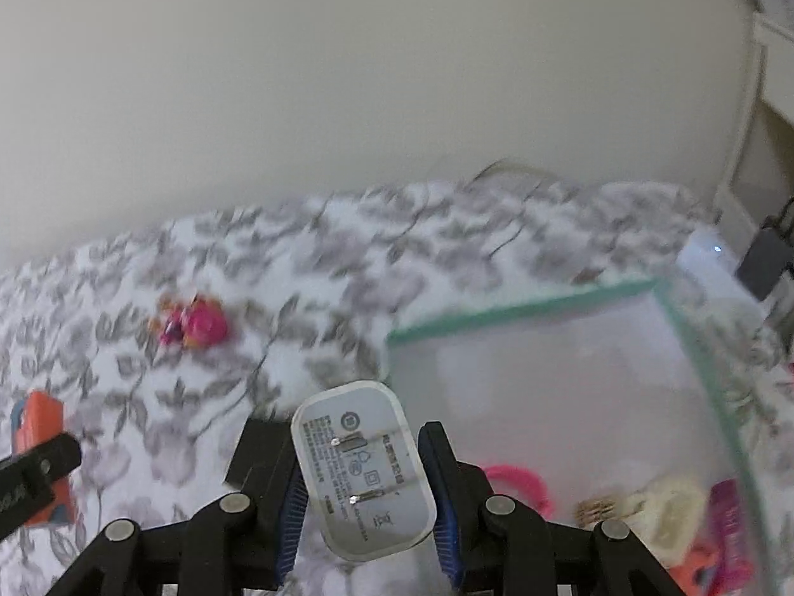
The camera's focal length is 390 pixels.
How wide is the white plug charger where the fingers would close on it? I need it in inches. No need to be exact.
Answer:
1 inch
